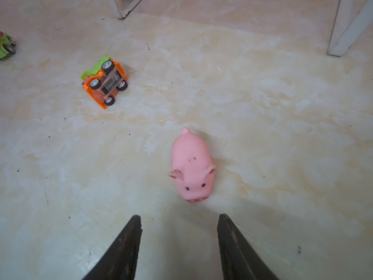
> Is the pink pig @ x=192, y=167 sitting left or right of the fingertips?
right
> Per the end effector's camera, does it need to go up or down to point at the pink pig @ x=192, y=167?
up
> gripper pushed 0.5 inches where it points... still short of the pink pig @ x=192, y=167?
yes
